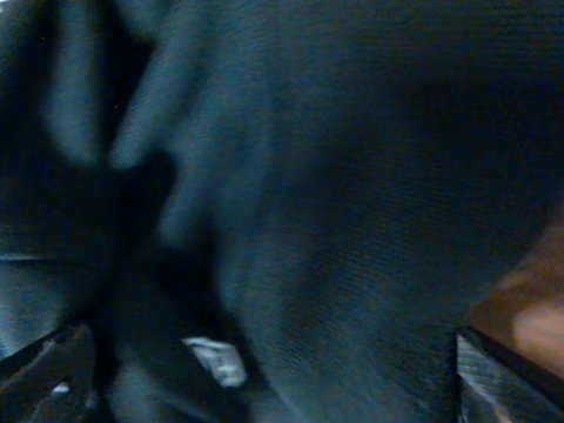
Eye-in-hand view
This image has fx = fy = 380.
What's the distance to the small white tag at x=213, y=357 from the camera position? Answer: Roughly 10.8 centimeters.
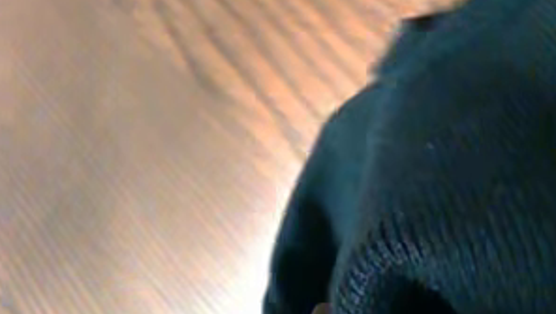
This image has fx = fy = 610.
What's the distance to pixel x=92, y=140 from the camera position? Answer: Roughly 35.1 centimeters.
